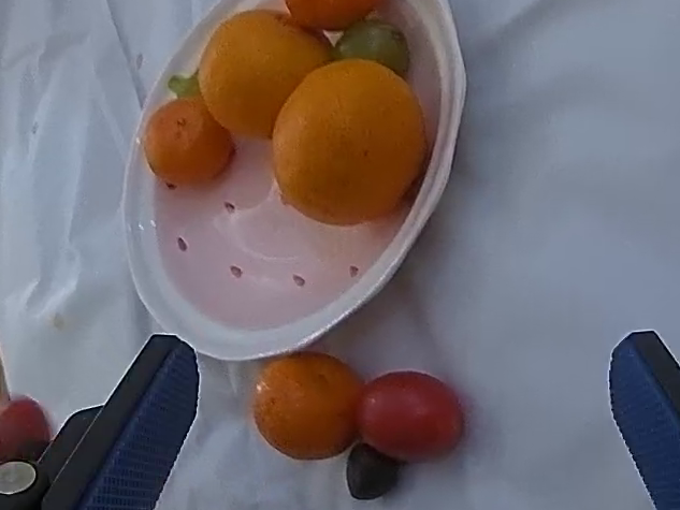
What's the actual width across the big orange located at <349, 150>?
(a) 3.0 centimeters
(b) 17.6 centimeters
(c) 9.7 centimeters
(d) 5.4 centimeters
d
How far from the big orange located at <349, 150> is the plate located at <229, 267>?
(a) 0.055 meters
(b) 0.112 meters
b
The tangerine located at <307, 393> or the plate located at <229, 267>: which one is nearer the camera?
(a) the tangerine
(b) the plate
a
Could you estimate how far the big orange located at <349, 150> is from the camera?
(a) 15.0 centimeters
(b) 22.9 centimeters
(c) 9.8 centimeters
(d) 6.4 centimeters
b
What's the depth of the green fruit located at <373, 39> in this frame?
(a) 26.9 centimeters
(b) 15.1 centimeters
a
